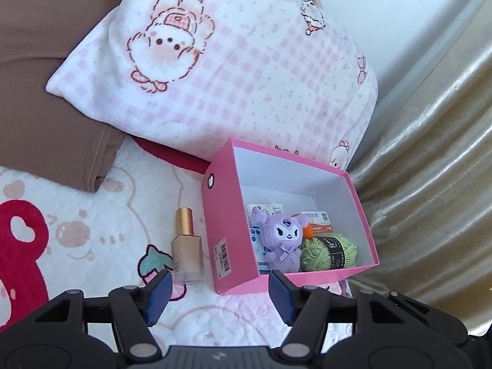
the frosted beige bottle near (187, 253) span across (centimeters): 4.1
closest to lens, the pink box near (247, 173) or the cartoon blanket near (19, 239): cartoon blanket
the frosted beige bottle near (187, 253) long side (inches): 4.4
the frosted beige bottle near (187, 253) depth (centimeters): 34.4
